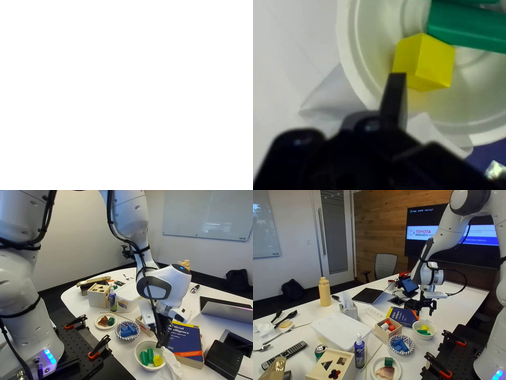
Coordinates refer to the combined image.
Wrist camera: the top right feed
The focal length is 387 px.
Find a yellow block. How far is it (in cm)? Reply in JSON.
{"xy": [425, 63], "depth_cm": 25.6}
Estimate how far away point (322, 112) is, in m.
0.299
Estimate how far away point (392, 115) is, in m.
0.123
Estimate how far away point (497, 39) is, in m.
0.270
